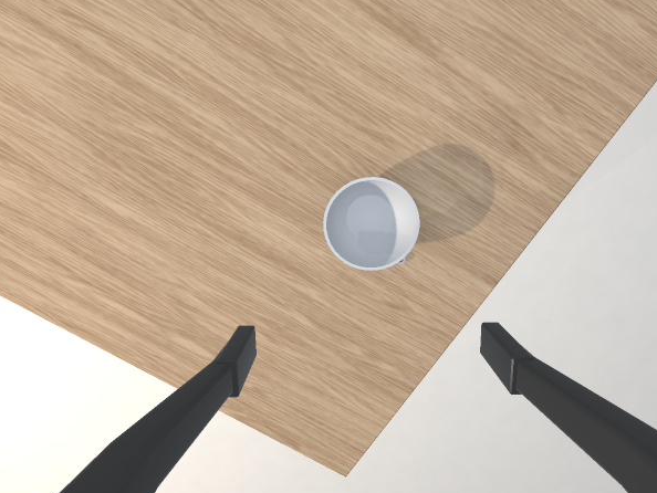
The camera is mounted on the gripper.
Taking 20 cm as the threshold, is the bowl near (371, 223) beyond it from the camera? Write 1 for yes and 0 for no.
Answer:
1
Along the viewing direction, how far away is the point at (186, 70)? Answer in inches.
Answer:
Approximately 15.6 in
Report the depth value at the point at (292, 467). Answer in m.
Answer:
Approximately 1.422 m
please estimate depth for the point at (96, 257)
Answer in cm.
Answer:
Approximately 45.8 cm
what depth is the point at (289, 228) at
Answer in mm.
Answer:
Approximately 436 mm
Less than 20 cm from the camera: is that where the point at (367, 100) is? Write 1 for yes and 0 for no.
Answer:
0
